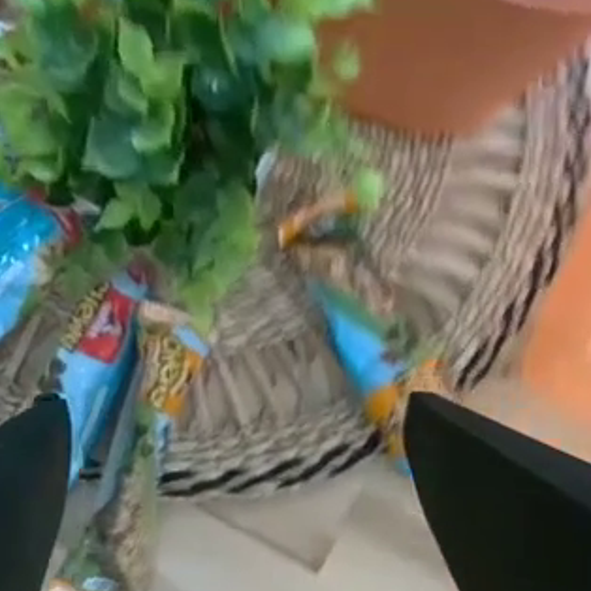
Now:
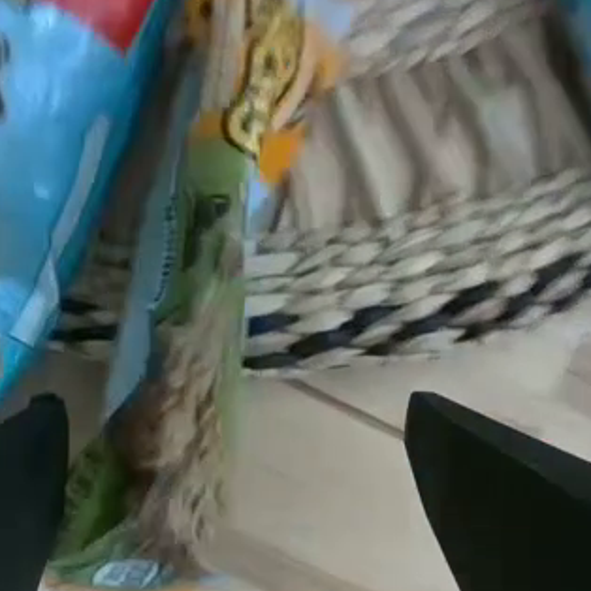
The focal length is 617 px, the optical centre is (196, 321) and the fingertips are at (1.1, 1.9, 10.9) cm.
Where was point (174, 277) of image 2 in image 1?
[126, 455]
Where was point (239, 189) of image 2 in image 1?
[152, 423]
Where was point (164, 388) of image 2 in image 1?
[120, 500]
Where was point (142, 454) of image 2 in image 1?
[107, 527]
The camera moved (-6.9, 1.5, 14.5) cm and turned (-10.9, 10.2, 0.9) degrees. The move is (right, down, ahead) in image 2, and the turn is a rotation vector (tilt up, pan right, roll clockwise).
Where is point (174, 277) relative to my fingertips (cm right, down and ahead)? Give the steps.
Same point in image 1: (126, 455)
Lens distortion: small
With the camera's turn undone = (126, 455) rotated by (10.9, -10.2, -0.9) degrees = (15, 340)
Disparity in x = 15 - 174 = -159 px
Pixels from centre = 15 - 196 = -181 px
Depth = (focal length * move right - pixels from centre * move ahead) / disparity = (617 * (-6.9) - (-181) * 14.5) / (-159) = (-4257.3 - (-2624.5)) / (-159) = -1632.8 / (-159) = 10.3 cm
Right of the camera = (x - centre x) * depth / focal length = (174 - 196) * 10.3 / 617 = -0.4 cm
Down from the camera = (y - centre y) * depth / focal length = (277 - 321) * 10.3 / 617 = -0.7 cm
Offset = (right, down, depth) - fingertips = (-0.4, -0.7, 10.3) - (1.1, 1.9, 10.9) = (-1.5, -2.6, -0.6) cm
Would the fingertips close on that exact spot? no
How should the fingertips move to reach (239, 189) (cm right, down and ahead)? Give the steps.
Same point in image 1: (152, 423)
Lens distortion: small
With the camera's turn undone = (152, 423) rotated by (10.9, -10.2, -0.9) degrees = (41, 307)
Disparity in x = 41 - 239 = -198 px
Pixels from centre = 41 - 196 = -155 px
Depth = (focal length * move right - pixels from centre * move ahead) / disparity = (617 * (-6.9) - (-155) * 14.5) / (-198) = (-4257.3 - (-2247.5)) / (-198) = -2009.8 / (-198) = 10.2 cm
Right of the camera = (x - centre x) * depth / focal length = (239 - 196) * 10.2 / 617 = 0.7 cm
Down from the camera = (y - centre y) * depth / focal length = (189 - 321) * 10.2 / 617 = -2.2 cm
Offset = (right, down, depth) - fingertips = (0.7, -2.2, 10.2) - (1.1, 1.9, 10.9) = (-0.4, -4.1, -0.7) cm
Would the fingertips close on that exact spot? no
